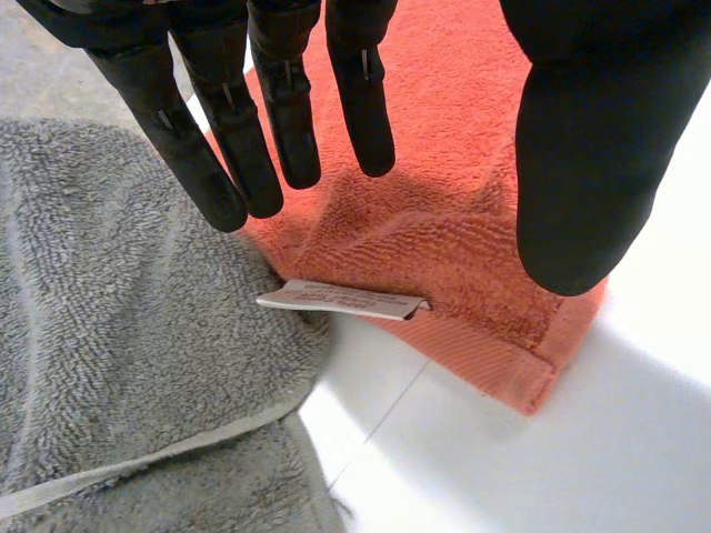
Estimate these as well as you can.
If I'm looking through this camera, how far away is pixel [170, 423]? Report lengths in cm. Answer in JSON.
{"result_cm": 16.9}
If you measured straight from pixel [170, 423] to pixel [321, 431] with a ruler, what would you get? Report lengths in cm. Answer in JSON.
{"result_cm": 6.0}
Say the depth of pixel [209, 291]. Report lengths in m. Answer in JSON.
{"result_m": 0.181}
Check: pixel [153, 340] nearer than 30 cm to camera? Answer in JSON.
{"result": true}
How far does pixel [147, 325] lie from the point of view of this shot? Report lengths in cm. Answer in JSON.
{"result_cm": 17.8}
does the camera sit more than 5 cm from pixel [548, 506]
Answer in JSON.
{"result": true}
